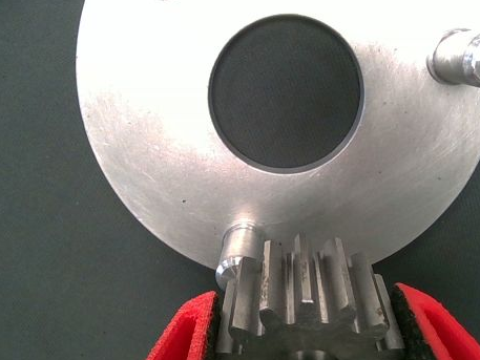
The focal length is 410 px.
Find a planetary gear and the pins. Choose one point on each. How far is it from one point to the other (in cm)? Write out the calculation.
Planetary gear: at (307, 351), depth ~ 8.7 cm
Pins: at (475, 57), depth ~ 9.8 cm
Difference across the image ~ 8.0 cm
Depth difference = 9.8 - 8.7 = 1.1 cm
Total distance = sqrt(difference across the image**2 + depth difference**2) = sqrt(8.0**2 + 1.1**2) = 8.1 cm
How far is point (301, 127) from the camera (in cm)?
13.8
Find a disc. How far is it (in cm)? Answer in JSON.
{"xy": [161, 156], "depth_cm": 13.7}
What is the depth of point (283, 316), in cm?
7.8
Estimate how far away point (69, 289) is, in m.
0.17
